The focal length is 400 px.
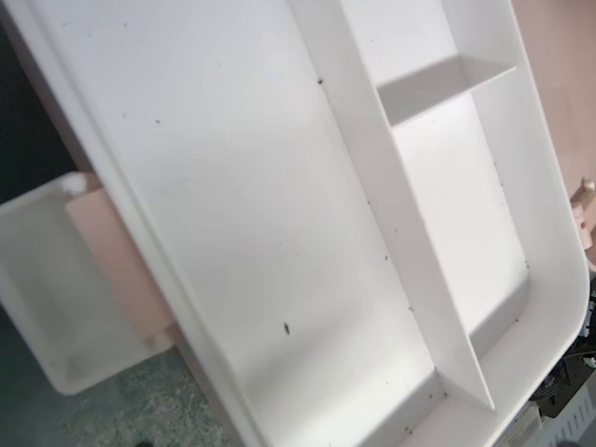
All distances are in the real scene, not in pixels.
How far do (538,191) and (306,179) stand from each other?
0.100 m

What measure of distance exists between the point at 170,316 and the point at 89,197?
27 millimetres

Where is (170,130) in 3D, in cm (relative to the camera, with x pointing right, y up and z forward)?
(-3.3, 2.3, 11.5)

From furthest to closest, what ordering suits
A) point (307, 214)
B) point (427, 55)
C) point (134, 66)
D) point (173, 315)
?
point (427, 55) → point (307, 214) → point (134, 66) → point (173, 315)

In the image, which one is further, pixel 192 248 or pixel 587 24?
pixel 587 24

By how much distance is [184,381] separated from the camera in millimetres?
215

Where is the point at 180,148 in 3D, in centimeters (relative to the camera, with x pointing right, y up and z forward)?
(-3.1, 1.9, 11.6)

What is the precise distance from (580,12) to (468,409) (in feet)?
0.771

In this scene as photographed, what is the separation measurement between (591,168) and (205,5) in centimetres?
24.1

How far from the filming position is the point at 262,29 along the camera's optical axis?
0.128 metres

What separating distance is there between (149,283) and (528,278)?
0.161 meters

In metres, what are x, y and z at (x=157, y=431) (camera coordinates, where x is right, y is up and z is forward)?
(-0.069, -0.098, 0.208)

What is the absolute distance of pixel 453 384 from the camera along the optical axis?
15.0 cm

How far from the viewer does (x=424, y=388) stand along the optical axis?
15.0 cm

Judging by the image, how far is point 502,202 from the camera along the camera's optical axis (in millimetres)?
167

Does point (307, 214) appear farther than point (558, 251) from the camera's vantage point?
No

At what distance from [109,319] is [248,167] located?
5.4 centimetres

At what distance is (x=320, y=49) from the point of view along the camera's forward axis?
0.429 feet

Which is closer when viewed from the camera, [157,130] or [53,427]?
[157,130]

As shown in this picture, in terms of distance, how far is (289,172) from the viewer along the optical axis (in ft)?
0.425

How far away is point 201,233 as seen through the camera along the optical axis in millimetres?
117

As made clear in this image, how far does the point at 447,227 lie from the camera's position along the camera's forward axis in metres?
0.154

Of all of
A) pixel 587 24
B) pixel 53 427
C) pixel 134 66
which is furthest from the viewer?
pixel 587 24
